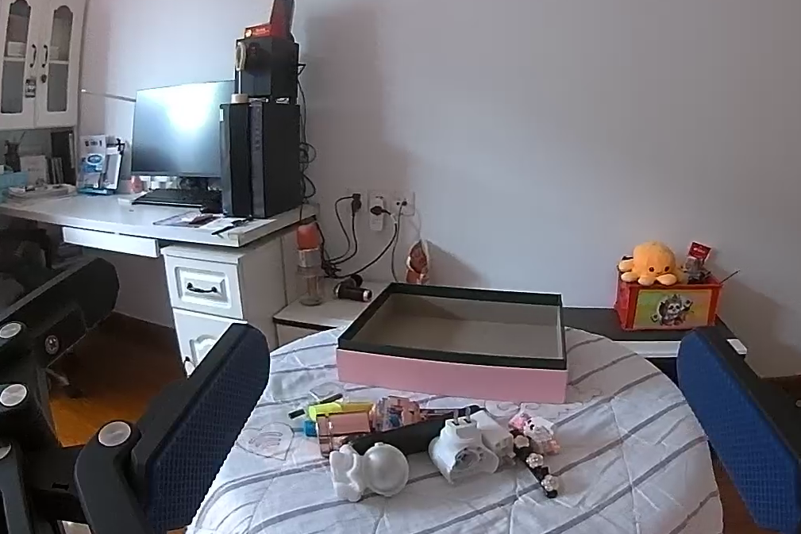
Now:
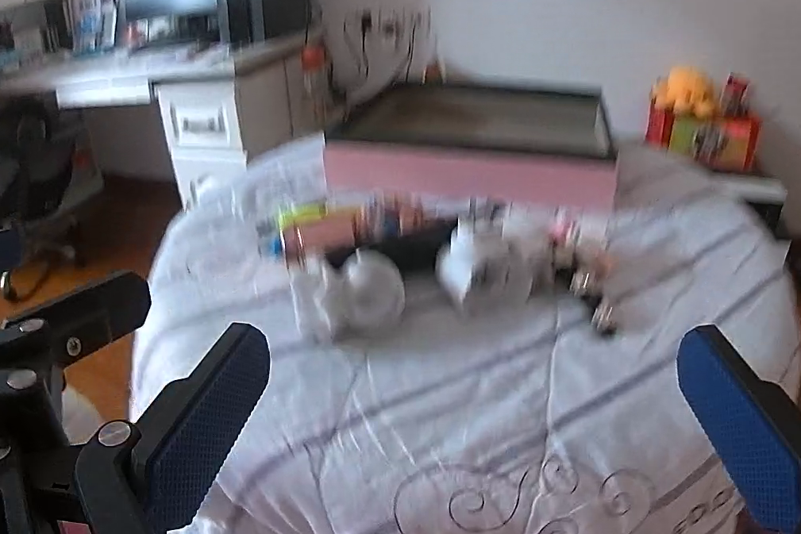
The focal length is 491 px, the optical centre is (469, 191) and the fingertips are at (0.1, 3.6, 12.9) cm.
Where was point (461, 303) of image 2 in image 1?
[448, 476]
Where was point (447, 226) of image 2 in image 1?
[436, 421]
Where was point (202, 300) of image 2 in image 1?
[251, 465]
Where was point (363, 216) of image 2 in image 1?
[374, 411]
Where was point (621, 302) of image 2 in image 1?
[563, 473]
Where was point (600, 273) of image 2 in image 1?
[549, 452]
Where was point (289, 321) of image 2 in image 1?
[325, 486]
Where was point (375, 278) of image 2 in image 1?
[388, 460]
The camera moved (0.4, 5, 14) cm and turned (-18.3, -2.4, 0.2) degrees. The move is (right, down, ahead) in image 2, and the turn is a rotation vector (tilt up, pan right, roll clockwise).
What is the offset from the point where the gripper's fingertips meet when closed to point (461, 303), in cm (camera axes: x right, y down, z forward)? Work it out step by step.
Same point in image 1: (448, 476)
Lens distortion: too large to triangulate
Depth ≈ 30.6 cm
Right of the camera = (x − centre x) × depth / focal length = (461 − 469) × 30.6 / 491 = -0.5 cm
Down from the camera = (y − centre y) × depth / focal length = (303 − 191) × 30.6 / 491 = 7.0 cm
Offset = (right, down, depth) − fingertips = (-0.5, 7.0, 30.6) − (0.1, 3.6, 12.9) = (-0.6, 3.4, 17.7) cm
Would closing now pinch that exact spot? no
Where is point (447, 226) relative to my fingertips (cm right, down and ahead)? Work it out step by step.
Same point in image 1: (436, 421)
Lens distortion: too large to triangulate
Depth ≈ 35.3 cm
Right of the camera = (x − centre x) × depth / focal length = (447 − 469) × 35.3 / 491 = -1.6 cm
Down from the camera = (y − centre y) × depth / focal length = (226 − 191) × 35.3 / 491 = 2.5 cm
Offset = (right, down, depth) − fingertips = (-1.6, 2.5, 35.3) − (0.1, 3.6, 12.9) = (-1.7, -1.1, 22.4) cm
Would closing now pinch that exact spot? no
